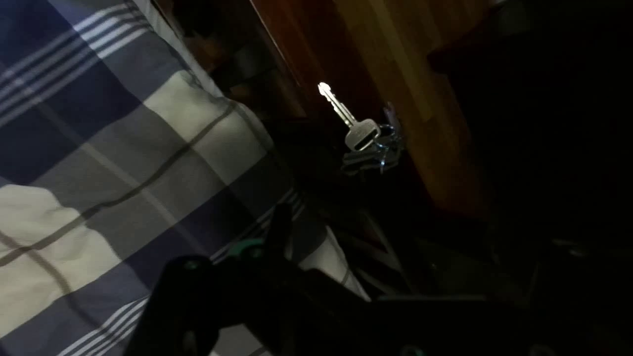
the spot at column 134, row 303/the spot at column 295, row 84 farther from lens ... spot at column 134, row 303
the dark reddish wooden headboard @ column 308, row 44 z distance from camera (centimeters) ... 28.3
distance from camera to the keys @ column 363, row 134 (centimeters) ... 29.9
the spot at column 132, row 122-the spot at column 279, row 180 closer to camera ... spot at column 132, row 122
